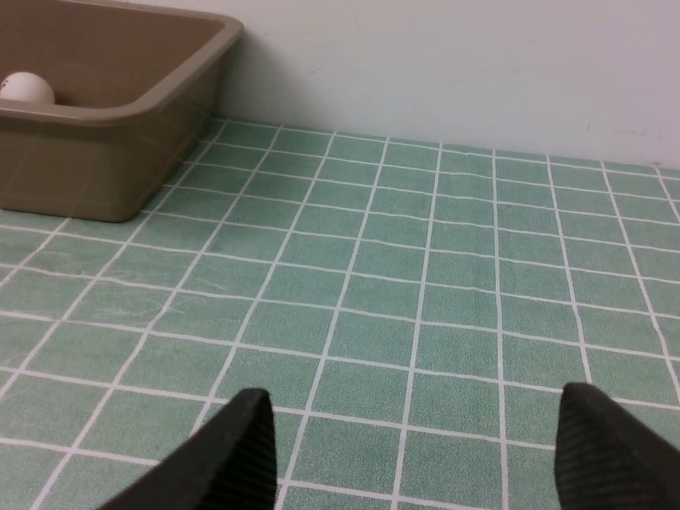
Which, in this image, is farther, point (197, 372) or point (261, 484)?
point (197, 372)

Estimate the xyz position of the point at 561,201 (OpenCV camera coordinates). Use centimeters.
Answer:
(17.7, -4.3, 50.2)

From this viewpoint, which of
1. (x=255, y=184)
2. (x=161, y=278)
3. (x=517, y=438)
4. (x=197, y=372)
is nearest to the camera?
(x=517, y=438)

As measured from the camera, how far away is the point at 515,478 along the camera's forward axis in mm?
286

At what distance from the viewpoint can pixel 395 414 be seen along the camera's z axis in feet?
1.033

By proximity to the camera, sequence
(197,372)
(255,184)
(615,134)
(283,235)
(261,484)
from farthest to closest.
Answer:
(615,134), (255,184), (283,235), (197,372), (261,484)

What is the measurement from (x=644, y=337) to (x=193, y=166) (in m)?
0.353

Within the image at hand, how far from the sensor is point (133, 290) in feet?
1.278

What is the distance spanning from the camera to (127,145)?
1.323 ft

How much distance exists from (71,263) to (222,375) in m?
0.138

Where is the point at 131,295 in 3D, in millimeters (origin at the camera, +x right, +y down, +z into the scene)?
(-120, 24, 386)

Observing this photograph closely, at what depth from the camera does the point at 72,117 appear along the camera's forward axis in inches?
14.60

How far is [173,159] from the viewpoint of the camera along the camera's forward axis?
497mm

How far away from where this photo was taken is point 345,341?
1.174 feet

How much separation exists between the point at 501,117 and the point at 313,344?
31.1 centimetres

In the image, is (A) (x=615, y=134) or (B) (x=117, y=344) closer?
(B) (x=117, y=344)

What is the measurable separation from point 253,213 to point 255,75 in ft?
0.563

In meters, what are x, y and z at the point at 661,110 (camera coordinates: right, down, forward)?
(0.276, -0.125, 0.535)

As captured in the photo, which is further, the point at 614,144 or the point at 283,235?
the point at 614,144

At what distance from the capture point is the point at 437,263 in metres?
0.424

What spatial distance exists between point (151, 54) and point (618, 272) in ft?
1.360

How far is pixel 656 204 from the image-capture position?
506 mm

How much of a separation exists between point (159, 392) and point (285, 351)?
6.6cm
